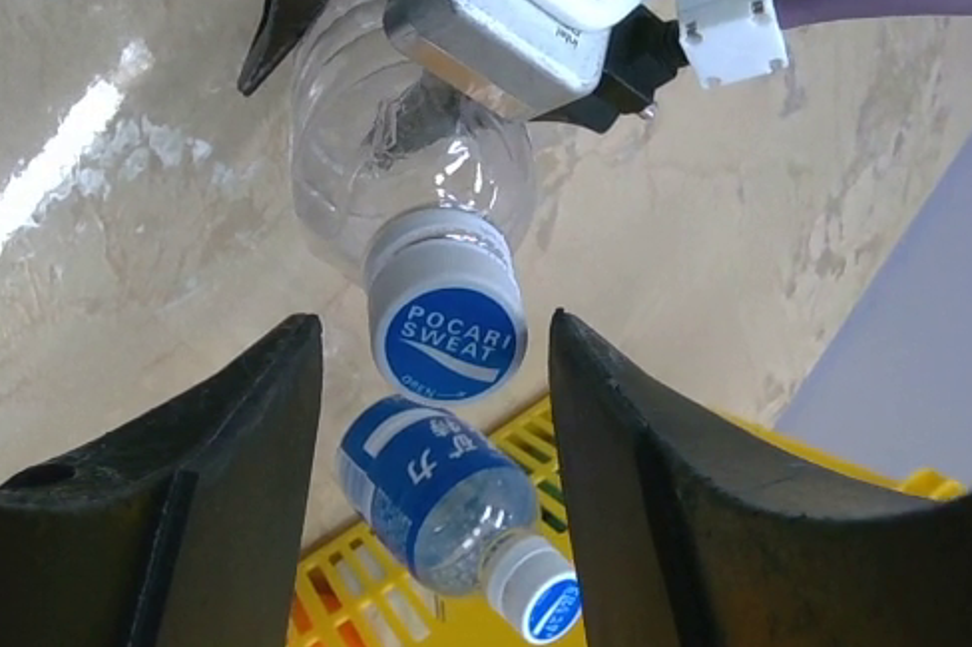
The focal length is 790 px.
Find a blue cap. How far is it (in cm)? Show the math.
Location: (449, 329)
Opposite edges: (427, 205), (460, 403)
Size in the image = √((460 − 427)² + (403 − 205)²) = 201 px
Real size ≈ 4.0 cm
Distance from the camera = focal length × real size / size in the image = 790 × 4.0 / 201 = 15.7 cm
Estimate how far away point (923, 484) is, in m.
0.366
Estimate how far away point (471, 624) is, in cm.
38.7
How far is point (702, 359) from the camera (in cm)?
63.2
